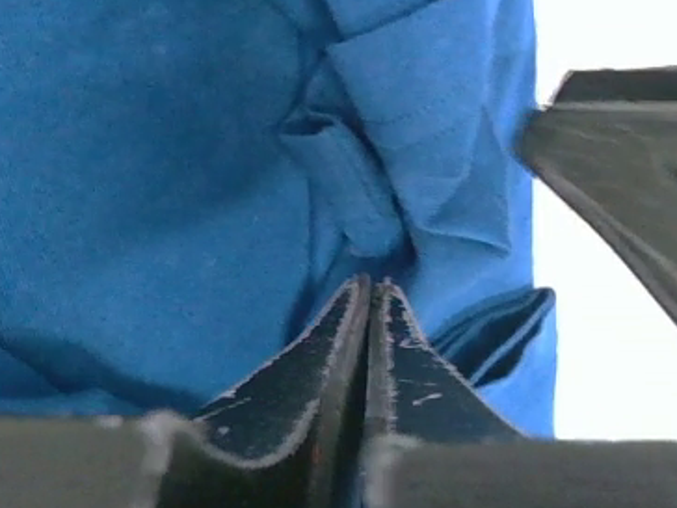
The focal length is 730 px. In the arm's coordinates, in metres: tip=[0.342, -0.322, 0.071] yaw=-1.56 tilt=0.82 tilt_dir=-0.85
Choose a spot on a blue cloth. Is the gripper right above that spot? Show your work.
Blue cloth: pixel (173, 34)
Where the gripper would land: (248, 218)
Offset right in the picture ≈ -0.015 m
Offset up in the picture ≈ 0.048 m
Picture right, in the arm's axes = (cos(yaw), sin(yaw)) = (cos(-1.56), sin(-1.56)) = (0.011, -1.000)
Picture up, in the arm's axes = (-sin(yaw), cos(yaw)) = (1.000, 0.011)
Move = offset right · picture right + offset up · picture up = -0.015 · (0.011, -1.000) + 0.048 · (1.000, 0.011) = (0.048, 0.016) m
New position = tip + move = (0.342, -0.322) + (0.048, 0.016) = (0.390, -0.306) m
Length of the move = √(0.048² + 0.016²) = 0.051 m
Lined up (within 0.02 m)? 0.051 ≥ 0.02, so no
